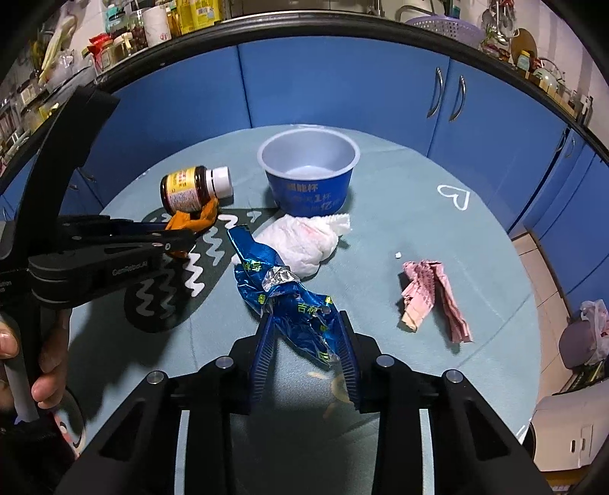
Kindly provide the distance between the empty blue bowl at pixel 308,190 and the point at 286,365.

~12.4cm

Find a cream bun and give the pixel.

I don't see the cream bun anywhere in the frame.

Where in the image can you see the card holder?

I can't tell, because I don't see any card holder.

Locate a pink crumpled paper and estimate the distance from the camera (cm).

430,289, 14.7cm

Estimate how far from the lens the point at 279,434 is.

~11.2cm

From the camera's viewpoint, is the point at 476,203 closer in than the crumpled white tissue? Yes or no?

no

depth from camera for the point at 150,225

~16.8cm

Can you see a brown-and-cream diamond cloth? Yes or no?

no

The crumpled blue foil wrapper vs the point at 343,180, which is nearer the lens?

the crumpled blue foil wrapper

